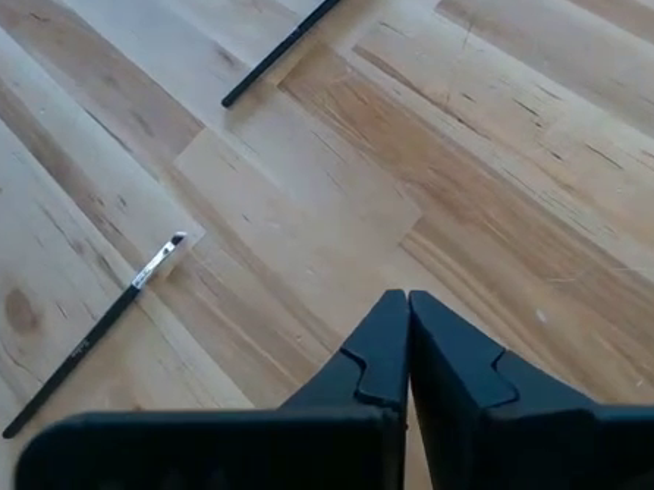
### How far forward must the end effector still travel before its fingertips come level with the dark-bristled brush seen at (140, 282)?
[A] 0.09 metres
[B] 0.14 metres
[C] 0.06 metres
B

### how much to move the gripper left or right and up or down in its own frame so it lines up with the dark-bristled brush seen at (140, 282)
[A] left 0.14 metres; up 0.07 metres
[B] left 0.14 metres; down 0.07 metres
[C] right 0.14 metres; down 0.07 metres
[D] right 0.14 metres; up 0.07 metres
B

